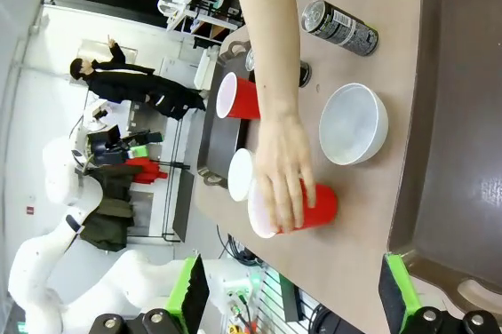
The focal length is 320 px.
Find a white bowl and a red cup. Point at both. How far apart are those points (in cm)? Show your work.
White bowl: pixel (354, 121), depth ≈ 47.0 cm
Red cup: pixel (237, 101), depth ≈ 60.6 cm
Gap in the image plane ≈ 20.4 cm
Depth gap = 60.6 - 47.0 = 13.6 cm
Straight-line distance = √(gap in the image plane² + depth gap²) = √(20.4² + 13.6²) = 24.5 cm
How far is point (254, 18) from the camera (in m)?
0.438
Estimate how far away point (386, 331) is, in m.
0.376
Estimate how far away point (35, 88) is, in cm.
281.2
